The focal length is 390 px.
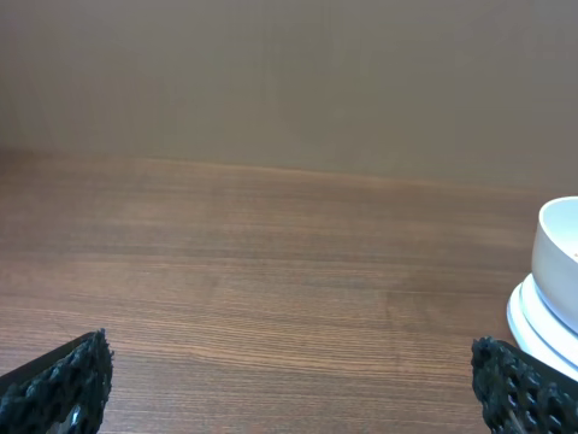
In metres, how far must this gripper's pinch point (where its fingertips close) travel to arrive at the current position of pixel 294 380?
0.21

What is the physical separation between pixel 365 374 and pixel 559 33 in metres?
0.51

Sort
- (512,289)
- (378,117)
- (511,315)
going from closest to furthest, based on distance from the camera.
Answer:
1. (511,315)
2. (512,289)
3. (378,117)

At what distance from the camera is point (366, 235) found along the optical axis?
460 mm

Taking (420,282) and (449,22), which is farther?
(449,22)

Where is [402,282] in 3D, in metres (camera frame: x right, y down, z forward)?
(0.114, 0.066, 0.388)

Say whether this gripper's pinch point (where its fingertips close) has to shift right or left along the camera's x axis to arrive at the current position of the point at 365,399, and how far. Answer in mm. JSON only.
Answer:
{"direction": "right", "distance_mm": 52}

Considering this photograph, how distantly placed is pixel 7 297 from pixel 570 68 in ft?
2.31

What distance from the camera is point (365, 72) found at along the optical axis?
0.54 m

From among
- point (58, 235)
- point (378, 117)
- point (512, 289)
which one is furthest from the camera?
point (378, 117)

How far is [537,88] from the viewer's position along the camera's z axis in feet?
1.75

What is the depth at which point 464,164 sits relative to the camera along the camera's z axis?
597mm

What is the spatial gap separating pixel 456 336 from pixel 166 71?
19.47 inches

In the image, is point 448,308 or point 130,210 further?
point 130,210

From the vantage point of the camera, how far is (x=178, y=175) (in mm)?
573

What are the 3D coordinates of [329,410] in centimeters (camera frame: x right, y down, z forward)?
(2.8, 13.2, 26.5)

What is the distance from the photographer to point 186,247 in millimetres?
419

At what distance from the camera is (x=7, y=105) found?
593 mm

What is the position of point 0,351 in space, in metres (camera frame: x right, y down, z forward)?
(-0.214, 0.100, 0.295)

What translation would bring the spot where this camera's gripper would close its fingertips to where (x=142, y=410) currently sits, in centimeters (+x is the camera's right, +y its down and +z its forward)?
(-9.9, 9.4, 16.4)

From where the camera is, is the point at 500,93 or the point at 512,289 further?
the point at 500,93

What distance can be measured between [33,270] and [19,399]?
36.4cm

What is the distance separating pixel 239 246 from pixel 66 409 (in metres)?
0.35

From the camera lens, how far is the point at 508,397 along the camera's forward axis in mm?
82

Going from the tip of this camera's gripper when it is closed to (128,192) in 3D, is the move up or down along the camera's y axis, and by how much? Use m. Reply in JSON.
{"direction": "up", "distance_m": 0.066}

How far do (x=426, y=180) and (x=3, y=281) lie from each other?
54.8 centimetres

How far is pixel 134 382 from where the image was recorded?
0.910 feet
